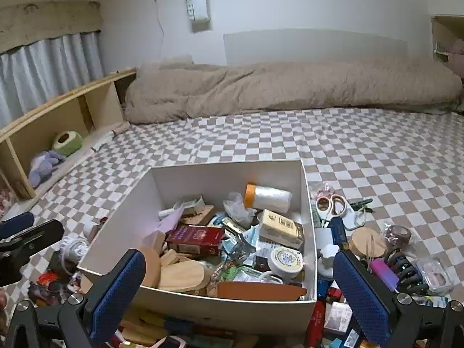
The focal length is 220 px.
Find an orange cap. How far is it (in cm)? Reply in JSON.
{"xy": [249, 195], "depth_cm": 39.1}
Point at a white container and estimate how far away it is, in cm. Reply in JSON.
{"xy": [202, 314], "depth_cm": 22.2}
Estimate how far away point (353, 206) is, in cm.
40.9
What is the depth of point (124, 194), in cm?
57.9
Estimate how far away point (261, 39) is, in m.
1.05
